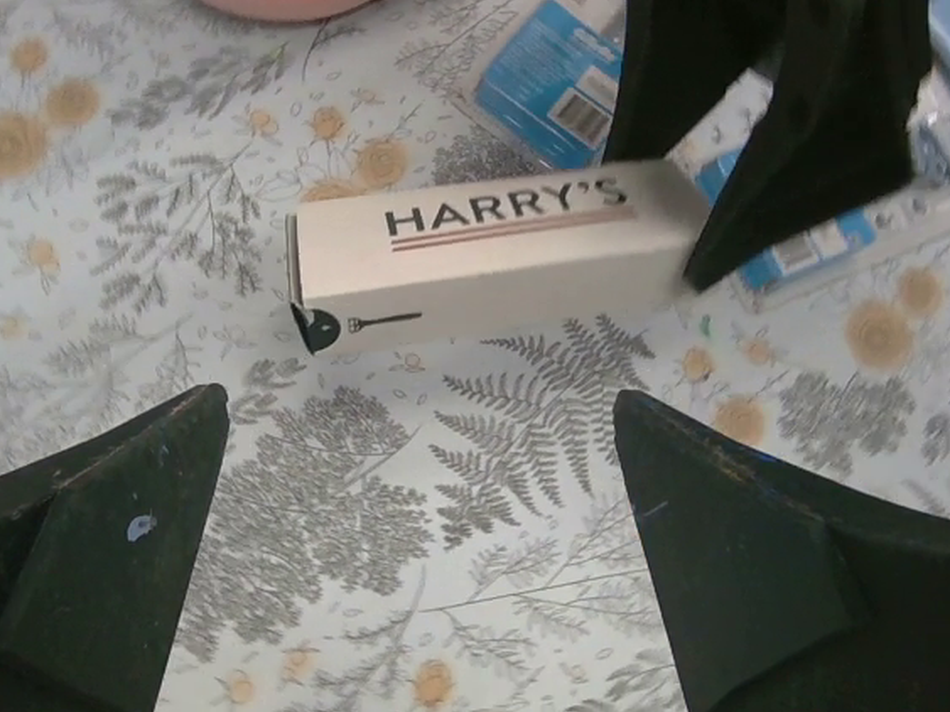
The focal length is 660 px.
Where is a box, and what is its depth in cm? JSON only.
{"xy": [475, 258], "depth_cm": 24.0}
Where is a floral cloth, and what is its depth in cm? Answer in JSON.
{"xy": [422, 554], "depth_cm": 33.7}
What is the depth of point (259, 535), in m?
0.331
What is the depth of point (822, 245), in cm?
37.2
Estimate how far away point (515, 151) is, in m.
0.389
